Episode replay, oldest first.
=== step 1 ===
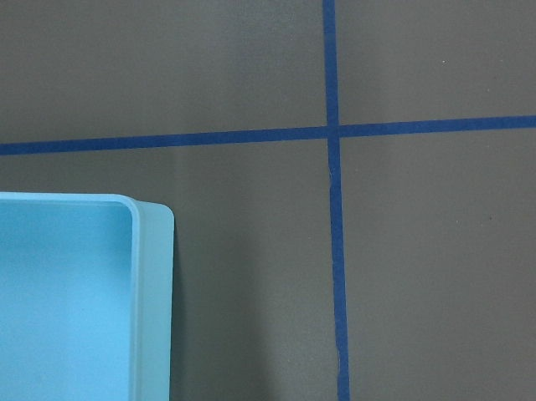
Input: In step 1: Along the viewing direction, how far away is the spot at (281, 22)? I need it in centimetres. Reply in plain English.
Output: The spot at (281, 22) sits 33.3 cm from the camera.
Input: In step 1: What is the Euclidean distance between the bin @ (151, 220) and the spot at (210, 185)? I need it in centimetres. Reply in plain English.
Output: The real-world distance between the bin @ (151, 220) and the spot at (210, 185) is approximately 8.6 cm.
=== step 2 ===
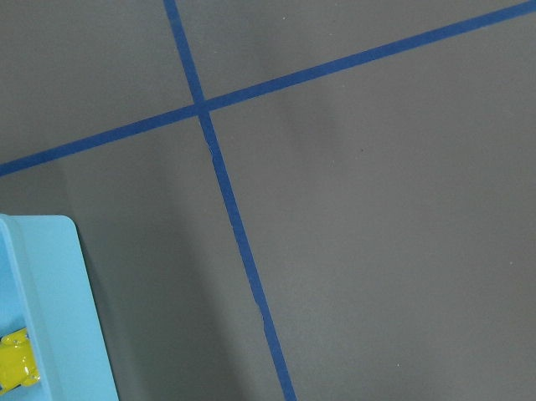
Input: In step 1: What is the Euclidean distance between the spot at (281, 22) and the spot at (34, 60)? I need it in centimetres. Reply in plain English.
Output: In the real scene, the spot at (281, 22) and the spot at (34, 60) are separated by 22.1 cm, point to point.
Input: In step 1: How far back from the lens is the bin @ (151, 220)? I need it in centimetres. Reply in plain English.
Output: In camera coordinates, the bin @ (151, 220) has a depth of 25.9 cm.
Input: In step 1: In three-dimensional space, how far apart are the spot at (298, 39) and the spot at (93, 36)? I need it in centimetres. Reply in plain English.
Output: distance from the spot at (298, 39) to the spot at (93, 36) is roughly 18.1 cm
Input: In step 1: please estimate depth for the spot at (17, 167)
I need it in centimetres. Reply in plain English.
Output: In camera coordinates, the spot at (17, 167) has a depth of 34.5 cm.
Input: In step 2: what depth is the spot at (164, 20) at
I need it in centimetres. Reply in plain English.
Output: The distance from the camera to the spot at (164, 20) is 34.6 cm.
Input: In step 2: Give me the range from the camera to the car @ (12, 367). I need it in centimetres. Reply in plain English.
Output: Seen from the camera, the car @ (12, 367) lies at a depth of 33.3 cm.
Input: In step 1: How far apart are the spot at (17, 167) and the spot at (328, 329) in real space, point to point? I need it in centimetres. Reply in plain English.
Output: The vector from the spot at (17, 167) to the spot at (328, 329) has a length of 31.1 cm.
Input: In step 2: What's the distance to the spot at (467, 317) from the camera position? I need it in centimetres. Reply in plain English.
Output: Along the camera's viewing axis, the spot at (467, 317) is 35.5 cm out.
